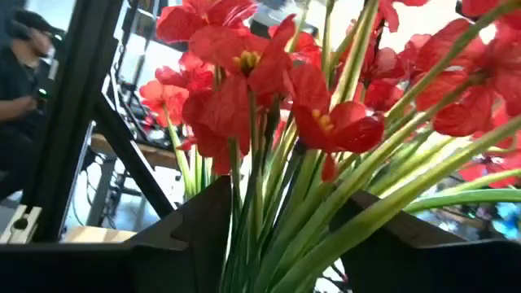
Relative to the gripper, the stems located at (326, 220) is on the right.
